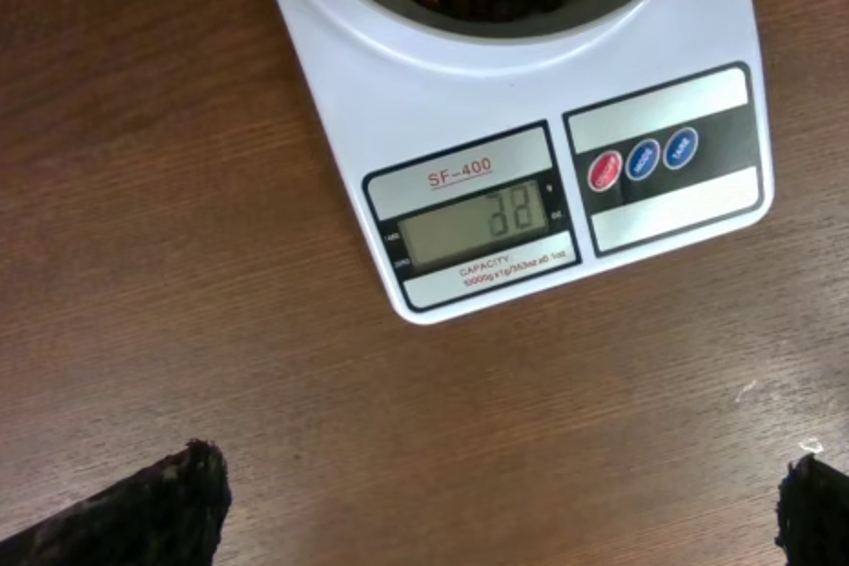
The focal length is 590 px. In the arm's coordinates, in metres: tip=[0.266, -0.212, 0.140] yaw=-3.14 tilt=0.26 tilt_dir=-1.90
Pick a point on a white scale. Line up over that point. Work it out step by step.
White scale: pixel (552, 157)
Where the gripper would land: (483, 293)
Offset right in the picture ≈ 0.025 m
Offset up in the picture ≈ 0.051 m
Picture right, in the arm's axes = (cos(yaw), sin(yaw)) = (cos(-3.14), sin(-3.14)) = (-1.000, -0.002)
Picture up, in the arm's axes = (-sin(yaw), cos(yaw)) = (0.002, -1.000)
Move = offset right × picture right + offset up × picture up = 0.025 × (-1.000, -0.002) + 0.051 × (0.002, -1.000) = (-0.025, -0.051) m
Goal = tip + move = (0.266, -0.212) + (-0.025, -0.051) = (0.241, -0.263) m
Length of the move = √((-0.025)² + (-0.051)²) = 0.057 m
Lined up before the move (within 0.02 m)? 0.057 ≥ 0.02, so no
